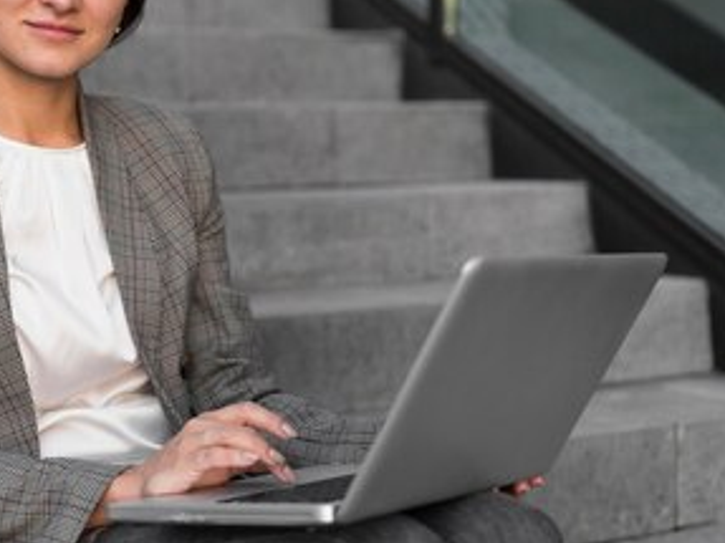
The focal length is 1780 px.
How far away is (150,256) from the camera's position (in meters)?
2.01

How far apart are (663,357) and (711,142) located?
410 millimetres

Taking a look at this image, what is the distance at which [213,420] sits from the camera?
1675 mm

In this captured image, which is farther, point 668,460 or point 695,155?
point 695,155

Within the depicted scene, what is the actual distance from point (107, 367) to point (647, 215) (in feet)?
5.27

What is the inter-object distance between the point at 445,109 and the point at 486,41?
0.20 m

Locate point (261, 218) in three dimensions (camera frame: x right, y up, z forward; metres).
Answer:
(-0.17, 0.09, 3.07)

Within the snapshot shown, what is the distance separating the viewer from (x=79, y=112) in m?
2.04

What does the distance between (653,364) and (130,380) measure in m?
1.39

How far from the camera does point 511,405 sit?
5.31 ft

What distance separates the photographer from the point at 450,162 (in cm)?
365

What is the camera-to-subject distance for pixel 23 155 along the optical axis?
198 cm

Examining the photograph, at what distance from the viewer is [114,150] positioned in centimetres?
205

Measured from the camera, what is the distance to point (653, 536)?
2.72m

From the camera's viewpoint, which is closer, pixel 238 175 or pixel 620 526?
pixel 620 526

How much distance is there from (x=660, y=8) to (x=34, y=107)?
170 cm

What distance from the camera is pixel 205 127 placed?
3.34 m

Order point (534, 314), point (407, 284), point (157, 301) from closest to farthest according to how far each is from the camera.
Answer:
point (534, 314)
point (157, 301)
point (407, 284)

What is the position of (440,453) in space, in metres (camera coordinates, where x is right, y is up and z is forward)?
(0.07, -0.16, 1.56)

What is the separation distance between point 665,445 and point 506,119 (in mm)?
1137

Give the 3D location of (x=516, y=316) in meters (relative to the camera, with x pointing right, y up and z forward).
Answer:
(0.13, -0.04, 1.51)

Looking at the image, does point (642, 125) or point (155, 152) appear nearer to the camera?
point (155, 152)

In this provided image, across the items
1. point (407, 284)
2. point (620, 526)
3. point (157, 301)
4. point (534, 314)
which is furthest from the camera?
point (407, 284)
